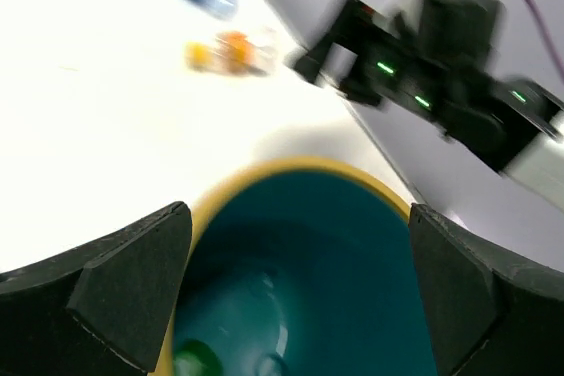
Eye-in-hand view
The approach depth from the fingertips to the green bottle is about 2.7 centimeters.
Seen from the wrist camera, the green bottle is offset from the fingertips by 12.8 centimeters left.
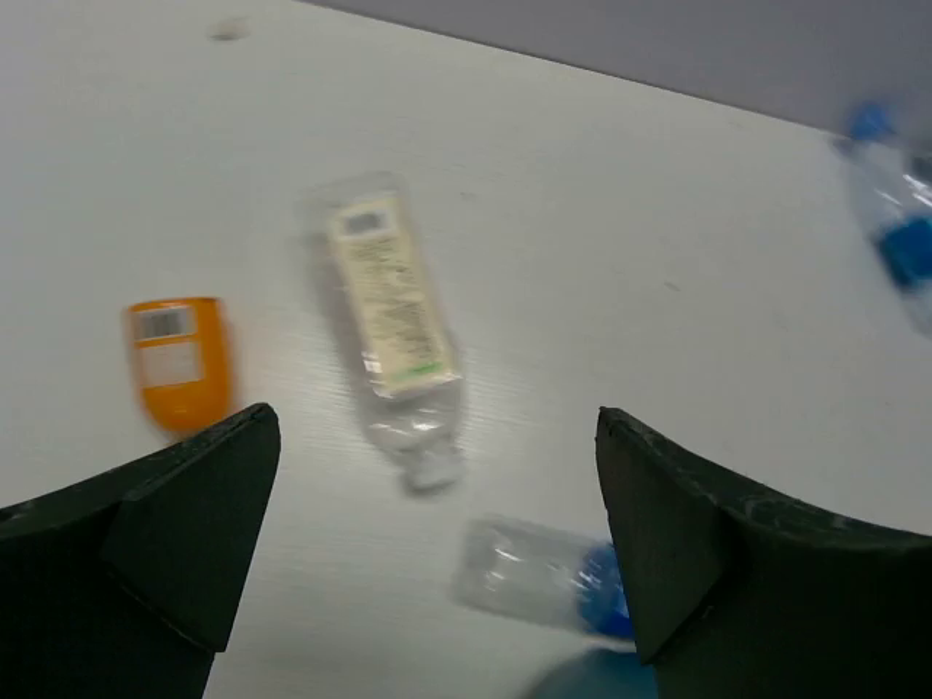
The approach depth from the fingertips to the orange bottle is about 16.4 centimeters.
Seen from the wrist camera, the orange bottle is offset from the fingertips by 17.8 centimeters left.
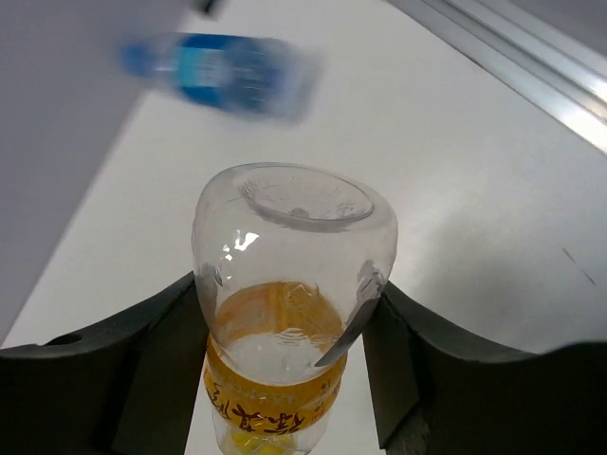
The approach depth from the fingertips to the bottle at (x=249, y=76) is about 21.5 centimeters.
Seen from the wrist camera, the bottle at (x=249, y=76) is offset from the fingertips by 4.0 centimeters left.
